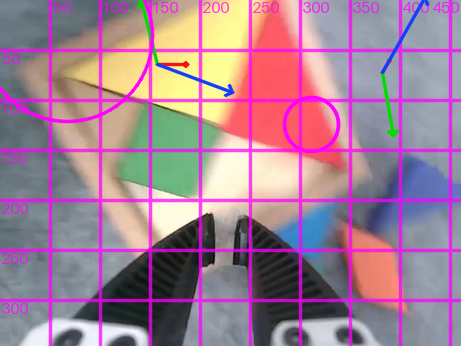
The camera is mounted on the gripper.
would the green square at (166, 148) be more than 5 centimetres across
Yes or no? no
